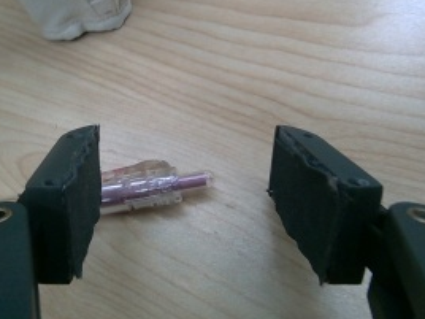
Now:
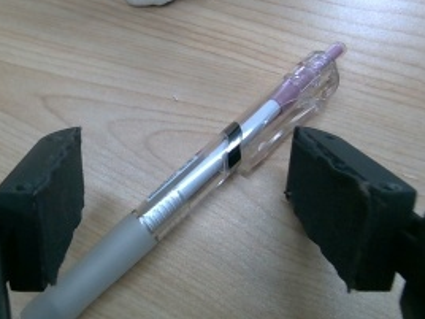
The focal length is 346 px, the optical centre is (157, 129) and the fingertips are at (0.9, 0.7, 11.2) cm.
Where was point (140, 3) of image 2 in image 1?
[52, 38]
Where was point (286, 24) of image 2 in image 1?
[171, 58]
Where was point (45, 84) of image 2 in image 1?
out of view
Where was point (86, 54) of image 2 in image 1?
out of view
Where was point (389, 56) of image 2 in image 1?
[252, 89]
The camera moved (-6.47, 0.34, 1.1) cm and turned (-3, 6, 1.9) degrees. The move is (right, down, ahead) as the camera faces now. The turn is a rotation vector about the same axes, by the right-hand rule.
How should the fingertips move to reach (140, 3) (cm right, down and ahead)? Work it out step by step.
In image 1: (52, 38)
Lens distortion: small
With the camera's turn undone = (52, 38) rotated by (3, -6, -1.9) degrees = (5, 19)
Parallax in x = 5 − 140 = -135 px
Pixels from centre = 5 − 157 = -152 px
Depth = (focal length × move right − pixels from centre × move ahead) ÷ parallax = (346 × (-6.47) − (-152) × 1.1) ÷ (-135) = (-2238.62 − (-167.2)) ÷ (-135) = -2071.42 ÷ (-135) = 15.3 cm
Right of the camera = (x − centre x) × depth ÷ focal length = (140 − 157) × 15.3 ÷ 346 = -0.8 cm
Down from the camera = (y − centre y) × depth ÷ focal length = (3 − 129) × 15.3 ÷ 346 = -5.6 cm
From the fingertips = (right, down, depth) − fingertips = (-0.8, -5.6, 15.3) − (0.9, 0.7, 11.2) = (-1.7, -6.3, 4.1) cm
Between the fingers? no
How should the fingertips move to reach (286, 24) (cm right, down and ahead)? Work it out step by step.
In image 1: (171, 58)
Lens distortion: small
With the camera's turn undone = (171, 58) rotated by (3, -6, -1.9) degrees = (132, 39)
Parallax in x = 132 − 286 = -154 px
Pixels from centre = 132 − 157 = -25 px
Depth = (focal length × move right − pixels from centre × move ahead) ÷ parallax = (346 × (-6.47) − (-25) × 1.1) ÷ (-154) = (-2238.62 − (-27.5)) ÷ (-154) = -2211.12 ÷ (-154) = 14.4 cm
Right of the camera = (x − centre x) × depth ÷ focal length = (286 − 157) × 14.4 ÷ 346 = 5.4 cm
Down from the camera = (y − centre y) × depth ÷ focal length = (24 − 129) × 14.4 ÷ 346 = -4.4 cm
From the fingertips = (right, down, depth) − fingertips = (5.4, -4.4, 14.4) − (0.9, 0.7, 11.2) = (4.5, -5.1, 3.2) cm
Between the fingers? no
